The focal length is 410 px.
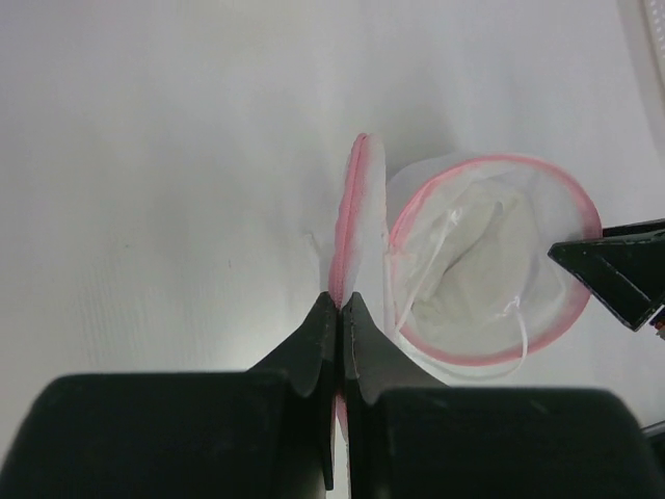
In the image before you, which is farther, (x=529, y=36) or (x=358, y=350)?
(x=529, y=36)

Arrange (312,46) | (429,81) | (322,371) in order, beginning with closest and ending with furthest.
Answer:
(322,371), (312,46), (429,81)

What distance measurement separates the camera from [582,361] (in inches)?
18.63

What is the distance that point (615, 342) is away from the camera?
1.604 feet

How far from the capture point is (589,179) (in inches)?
19.03

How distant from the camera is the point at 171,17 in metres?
0.354

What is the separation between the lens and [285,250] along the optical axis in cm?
37.6

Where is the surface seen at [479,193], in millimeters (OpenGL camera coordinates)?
(108, 43, -308)

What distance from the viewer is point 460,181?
0.300m

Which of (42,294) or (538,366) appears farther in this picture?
(538,366)

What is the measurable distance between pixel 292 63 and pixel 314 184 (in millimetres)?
116

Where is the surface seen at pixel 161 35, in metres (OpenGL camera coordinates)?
(-0.154, 0.187, -0.351)

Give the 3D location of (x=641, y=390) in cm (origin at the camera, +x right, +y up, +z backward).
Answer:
(37.8, -17.4, -49.9)

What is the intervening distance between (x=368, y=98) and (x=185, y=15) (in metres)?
0.182

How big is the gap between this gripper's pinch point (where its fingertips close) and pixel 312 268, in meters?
0.235

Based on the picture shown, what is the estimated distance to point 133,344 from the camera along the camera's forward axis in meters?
0.338

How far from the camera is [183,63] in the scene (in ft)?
1.167

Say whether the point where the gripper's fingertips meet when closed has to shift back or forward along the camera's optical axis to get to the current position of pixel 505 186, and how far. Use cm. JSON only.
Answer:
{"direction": "forward", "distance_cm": 15.7}

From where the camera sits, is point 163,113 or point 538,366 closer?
point 163,113

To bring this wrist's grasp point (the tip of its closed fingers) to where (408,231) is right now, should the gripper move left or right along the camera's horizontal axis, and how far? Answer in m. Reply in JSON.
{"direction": "right", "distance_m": 0.051}

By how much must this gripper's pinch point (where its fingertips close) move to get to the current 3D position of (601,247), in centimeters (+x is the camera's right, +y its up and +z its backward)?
(18.4, 2.1, -13.3)

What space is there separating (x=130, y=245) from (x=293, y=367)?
0.309 metres

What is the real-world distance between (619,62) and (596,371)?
15.09 inches

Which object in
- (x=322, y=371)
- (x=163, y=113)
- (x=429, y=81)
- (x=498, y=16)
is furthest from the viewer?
(x=498, y=16)

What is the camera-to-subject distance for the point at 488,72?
44.7 centimetres

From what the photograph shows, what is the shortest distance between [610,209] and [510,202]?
0.885 feet

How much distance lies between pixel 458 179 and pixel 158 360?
285 millimetres
